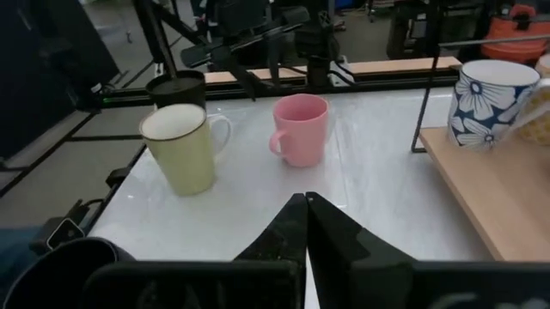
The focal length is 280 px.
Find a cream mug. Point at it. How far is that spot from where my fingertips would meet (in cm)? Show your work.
Where the fingertips would meet: at (303, 203), depth ≈ 10.9 cm
Cream mug: at (174, 128), depth ≈ 38.5 cm
Forward = object depth − fingertip depth = 38.5 − 10.9 = 27.6 cm
Right of the fingertips ≈ -15.2 cm
Down from the fingertips ≈ -5.7 cm
Straight-line distance = √(forward² + right² + down²) = √(27.6² + (-15.2)² + (-5.7)²) = 32.0 cm
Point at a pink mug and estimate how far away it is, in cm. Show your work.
Location: (301, 111)
Edges: (294, 166), (304, 94)
Size in the image = √((304 − 294)² + (166 − 94)²) = 73 px
True size ≈ 12.1 cm
Distance = focal length × true size / size in the image = 280 × 12.1 / 73 = 46.4 cm
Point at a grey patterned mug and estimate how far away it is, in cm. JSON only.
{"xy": [497, 84], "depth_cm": 32.1}
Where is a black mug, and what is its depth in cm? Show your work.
Location: (170, 91)
Edges: (146, 89), (204, 89)
Size in the image = 204 − 146 = 58 px
True size ≈ 11.8 cm
Distance = focal length × true size / size in the image = 280 × 11.8 / 58 = 57.0 cm
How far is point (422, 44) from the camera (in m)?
2.56
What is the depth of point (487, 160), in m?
0.37
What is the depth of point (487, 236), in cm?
29.2
